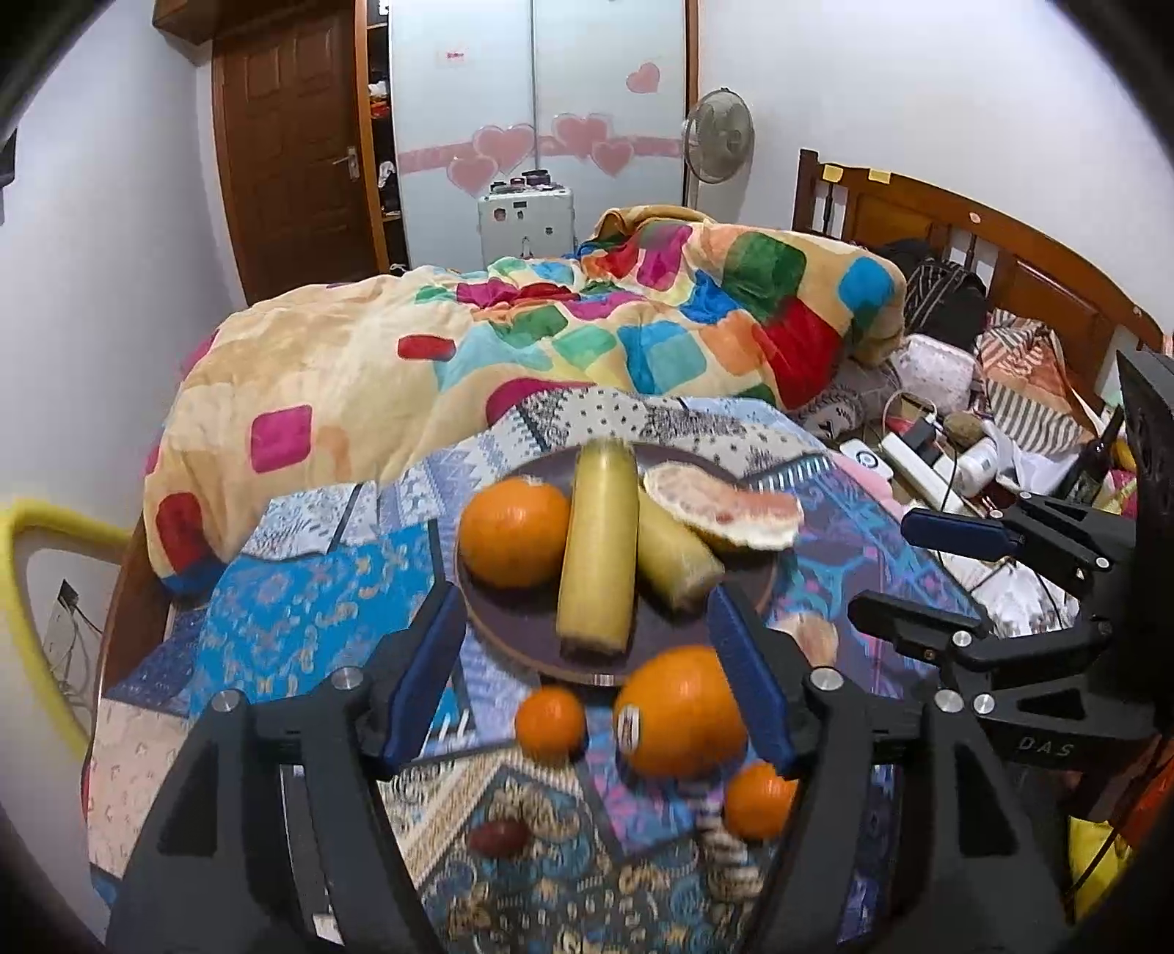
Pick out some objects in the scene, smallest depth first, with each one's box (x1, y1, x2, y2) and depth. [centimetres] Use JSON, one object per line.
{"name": "orange fruit", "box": [723, 762, 798, 841], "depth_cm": 13.3}
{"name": "dark red date", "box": [467, 819, 531, 859], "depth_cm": 14.0}
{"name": "orange fruit", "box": [613, 646, 747, 779], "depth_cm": 14.7}
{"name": "orange fruit", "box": [514, 686, 586, 766], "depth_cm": 17.4}
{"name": "yellow corn cob", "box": [555, 439, 639, 654], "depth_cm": 20.3}
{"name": "yellow corn cob", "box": [637, 489, 725, 611], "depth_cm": 22.4}
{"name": "orange fruit", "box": [458, 477, 570, 589], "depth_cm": 22.7}
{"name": "brown round plate", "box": [456, 444, 777, 687], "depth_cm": 23.2}
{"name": "peeled pomelo piece", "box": [643, 463, 804, 550], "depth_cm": 26.3}
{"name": "colorful patterned blanket", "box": [144, 207, 905, 592], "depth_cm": 49.7}
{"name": "black backpack", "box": [872, 238, 988, 353], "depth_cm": 75.5}
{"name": "electric fan", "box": [682, 87, 754, 208], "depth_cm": 131.0}
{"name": "white metal case", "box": [478, 177, 575, 268], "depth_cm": 145.9}

